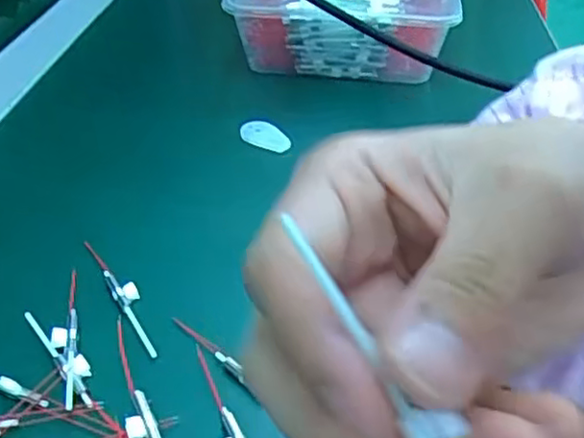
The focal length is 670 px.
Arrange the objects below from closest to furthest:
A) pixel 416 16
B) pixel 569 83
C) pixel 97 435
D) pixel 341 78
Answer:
pixel 569 83
pixel 97 435
pixel 416 16
pixel 341 78

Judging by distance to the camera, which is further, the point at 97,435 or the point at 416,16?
the point at 416,16

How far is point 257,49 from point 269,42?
10 mm

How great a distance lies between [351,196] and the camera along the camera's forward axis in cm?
14.8

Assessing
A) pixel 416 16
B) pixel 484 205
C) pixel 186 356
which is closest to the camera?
pixel 484 205

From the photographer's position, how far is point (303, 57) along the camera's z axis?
49.1 cm

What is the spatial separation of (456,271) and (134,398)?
17.5 cm

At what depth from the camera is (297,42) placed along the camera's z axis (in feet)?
1.59

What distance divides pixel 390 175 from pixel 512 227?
0.04 metres

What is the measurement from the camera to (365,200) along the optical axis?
0.15 m

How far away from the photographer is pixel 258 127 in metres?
0.43

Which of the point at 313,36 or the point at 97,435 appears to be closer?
the point at 97,435

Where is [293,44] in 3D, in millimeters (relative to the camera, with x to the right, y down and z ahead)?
(1, -127, 486)

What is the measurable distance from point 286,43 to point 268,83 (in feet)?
0.11

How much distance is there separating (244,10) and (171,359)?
27.5cm

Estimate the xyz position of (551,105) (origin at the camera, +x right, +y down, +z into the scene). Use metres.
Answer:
(0.073, -0.032, 0.187)

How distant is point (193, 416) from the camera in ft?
0.85

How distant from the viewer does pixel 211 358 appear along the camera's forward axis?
28.3 cm

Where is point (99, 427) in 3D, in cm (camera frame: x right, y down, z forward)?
(-7.3, 7.9, 25.5)

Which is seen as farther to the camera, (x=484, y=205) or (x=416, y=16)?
(x=416, y=16)

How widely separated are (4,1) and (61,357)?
53.8 cm

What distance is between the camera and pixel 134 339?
29.0cm

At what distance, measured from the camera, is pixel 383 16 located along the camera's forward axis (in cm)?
45.8
